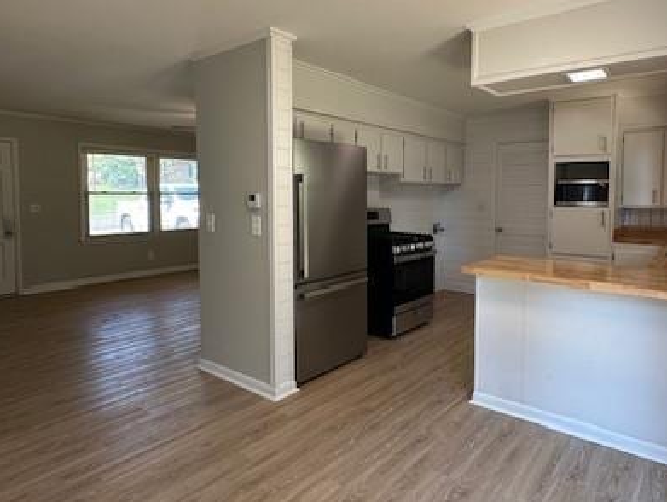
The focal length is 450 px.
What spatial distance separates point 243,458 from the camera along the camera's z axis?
8.44ft

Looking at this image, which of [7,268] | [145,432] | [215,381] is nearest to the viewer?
[145,432]

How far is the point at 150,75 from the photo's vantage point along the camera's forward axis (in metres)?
4.22

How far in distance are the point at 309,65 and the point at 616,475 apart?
3.47 metres

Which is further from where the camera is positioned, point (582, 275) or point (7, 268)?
point (7, 268)

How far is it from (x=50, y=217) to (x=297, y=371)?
539 cm

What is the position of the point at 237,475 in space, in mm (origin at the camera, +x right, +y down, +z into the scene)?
(-445, 1106, 2427)

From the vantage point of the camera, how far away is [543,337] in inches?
102

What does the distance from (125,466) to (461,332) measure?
9.64 feet

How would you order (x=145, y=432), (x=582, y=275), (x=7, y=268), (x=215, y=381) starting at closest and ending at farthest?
1. (x=582, y=275)
2. (x=145, y=432)
3. (x=215, y=381)
4. (x=7, y=268)

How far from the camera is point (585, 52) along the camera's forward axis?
222 centimetres

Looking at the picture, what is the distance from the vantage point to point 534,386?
267cm

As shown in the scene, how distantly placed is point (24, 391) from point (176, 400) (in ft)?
3.74

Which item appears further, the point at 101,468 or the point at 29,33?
the point at 29,33

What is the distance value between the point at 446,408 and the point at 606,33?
94.8 inches

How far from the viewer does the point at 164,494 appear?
2330mm

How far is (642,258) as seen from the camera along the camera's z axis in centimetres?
398

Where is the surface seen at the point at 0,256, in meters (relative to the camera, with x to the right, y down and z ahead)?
(-4.31, 0.03, 6.66)

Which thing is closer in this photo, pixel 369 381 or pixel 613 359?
pixel 613 359

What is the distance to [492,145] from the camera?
18.1 ft

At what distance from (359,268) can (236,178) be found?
1.21 m

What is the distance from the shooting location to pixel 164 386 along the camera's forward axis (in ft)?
11.7

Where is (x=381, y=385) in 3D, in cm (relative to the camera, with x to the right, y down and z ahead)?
(38, 96, 333)
